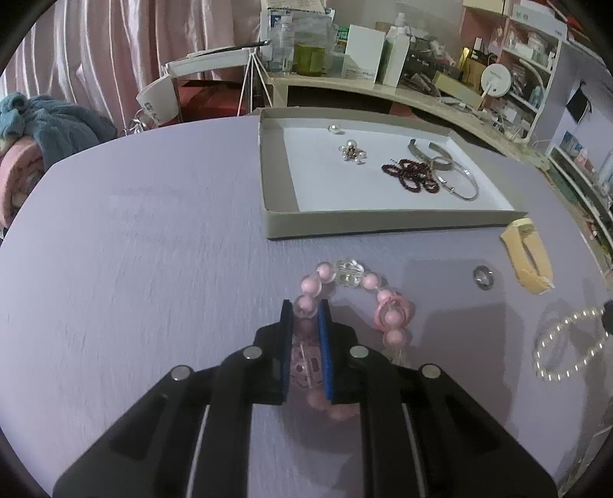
- range delta the surface at (165, 130) minus the surface at (171, 159) (cm): 4.9
- the surface at (217, 239) depth (from camera) (cm): 15.8
- proximity winner the surface at (448, 119) vs the surface at (230, 351): surface at (230, 351)
- foreground pick, the surface at (270, 93) vs the surface at (412, 92): surface at (270, 93)
- distance between the surface at (171, 159) and the surface at (230, 351) (cm): 21.6
- Euclidean the surface at (412, 92)–the surface at (270, 93) (cm): 47.2
